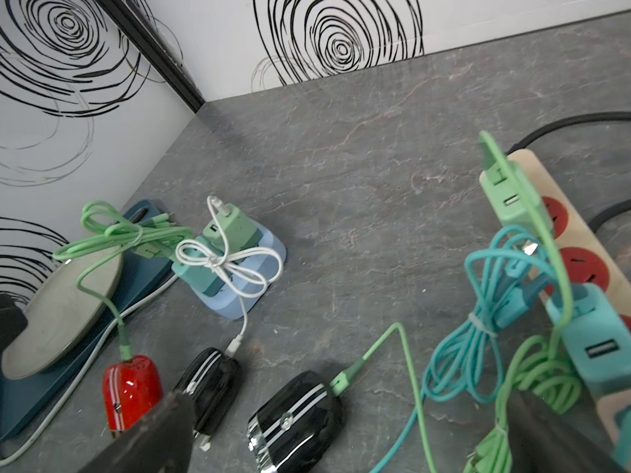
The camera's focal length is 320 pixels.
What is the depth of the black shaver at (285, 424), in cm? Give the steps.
Physical span ≈ 5.4 cm
Edges: (265, 404), (319, 458)
Span in pixels = √((319 - 265)² + (458 - 404)²) = 76 px
Distance = focal length × physical span / span in pixels = 320 × 5.4 / 76 = 22.7 cm
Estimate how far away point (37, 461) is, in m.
0.355
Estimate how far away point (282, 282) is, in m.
0.353
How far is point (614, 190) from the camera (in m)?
0.259
